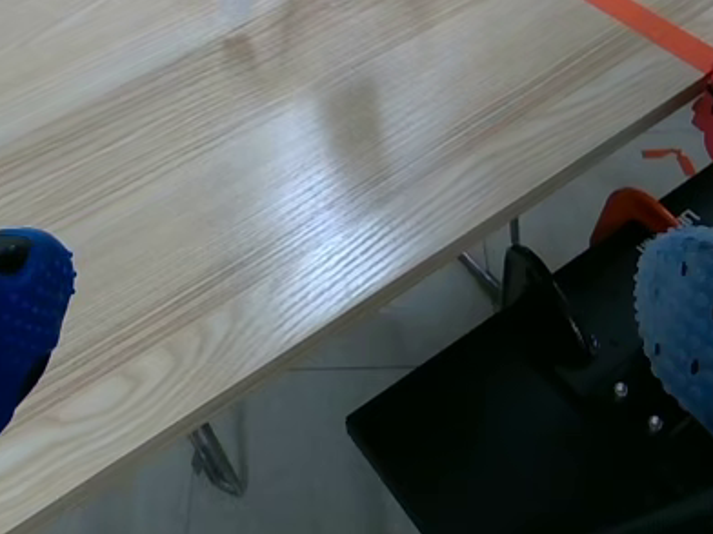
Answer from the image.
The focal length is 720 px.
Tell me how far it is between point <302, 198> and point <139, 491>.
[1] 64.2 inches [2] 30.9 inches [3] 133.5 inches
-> [2] 30.9 inches
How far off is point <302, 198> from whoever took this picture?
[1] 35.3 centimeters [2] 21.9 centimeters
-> [1] 35.3 centimeters
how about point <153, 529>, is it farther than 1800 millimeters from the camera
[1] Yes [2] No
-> [2] No
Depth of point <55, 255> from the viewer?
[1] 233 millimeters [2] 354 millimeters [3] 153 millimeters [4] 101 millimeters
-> [4] 101 millimeters
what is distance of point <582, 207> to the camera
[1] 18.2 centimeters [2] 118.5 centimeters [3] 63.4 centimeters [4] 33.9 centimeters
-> [2] 118.5 centimeters
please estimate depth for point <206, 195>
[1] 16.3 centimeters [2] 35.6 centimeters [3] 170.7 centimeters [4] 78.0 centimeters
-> [2] 35.6 centimeters
